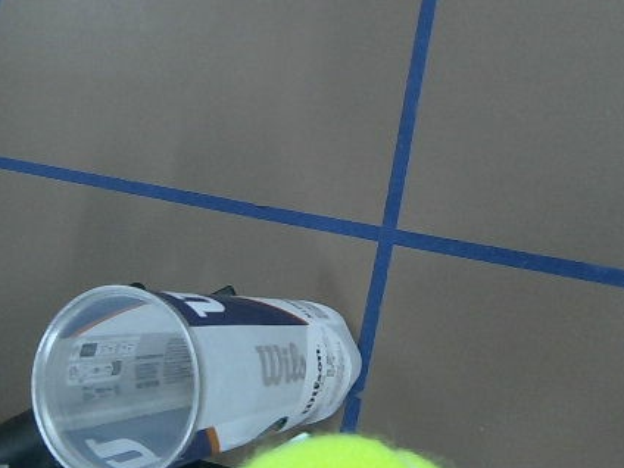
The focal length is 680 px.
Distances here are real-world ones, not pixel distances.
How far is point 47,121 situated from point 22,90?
0.142ft

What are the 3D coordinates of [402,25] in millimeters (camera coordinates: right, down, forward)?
(60, -139, 455)

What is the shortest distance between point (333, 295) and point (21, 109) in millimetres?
327

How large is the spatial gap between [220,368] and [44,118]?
38.6cm

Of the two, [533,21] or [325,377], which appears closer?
[325,377]

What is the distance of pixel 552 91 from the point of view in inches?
16.33

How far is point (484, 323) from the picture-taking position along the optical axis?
414mm

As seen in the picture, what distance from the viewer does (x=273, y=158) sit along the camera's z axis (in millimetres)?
479

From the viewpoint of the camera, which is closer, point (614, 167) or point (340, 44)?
point (614, 167)

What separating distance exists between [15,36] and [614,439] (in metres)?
0.554

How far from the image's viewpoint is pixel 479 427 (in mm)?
409

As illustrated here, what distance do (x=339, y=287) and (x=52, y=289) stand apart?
243 mm

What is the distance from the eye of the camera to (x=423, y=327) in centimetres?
42.7

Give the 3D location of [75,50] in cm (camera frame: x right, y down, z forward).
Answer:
(-19.8, -15.3, 55.7)

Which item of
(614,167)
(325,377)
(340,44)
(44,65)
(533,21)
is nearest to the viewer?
(325,377)

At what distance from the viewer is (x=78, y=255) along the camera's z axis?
0.533 metres

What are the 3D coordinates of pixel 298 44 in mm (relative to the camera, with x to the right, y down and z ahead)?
(-10, -135, 482)

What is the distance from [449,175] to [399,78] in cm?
7.5

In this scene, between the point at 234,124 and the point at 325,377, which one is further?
the point at 234,124

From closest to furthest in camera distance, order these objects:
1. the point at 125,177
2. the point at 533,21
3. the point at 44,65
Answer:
the point at 533,21, the point at 125,177, the point at 44,65

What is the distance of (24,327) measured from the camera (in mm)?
545

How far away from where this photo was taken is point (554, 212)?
1.335ft

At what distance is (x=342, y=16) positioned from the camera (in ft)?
1.548
